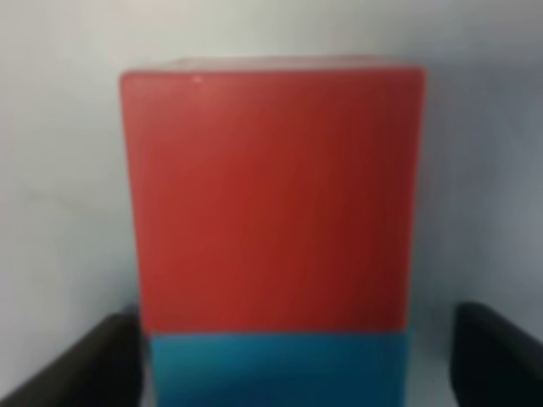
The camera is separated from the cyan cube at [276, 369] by 4 inches.
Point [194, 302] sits 3 inches from the camera.
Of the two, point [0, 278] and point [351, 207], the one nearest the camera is point [351, 207].
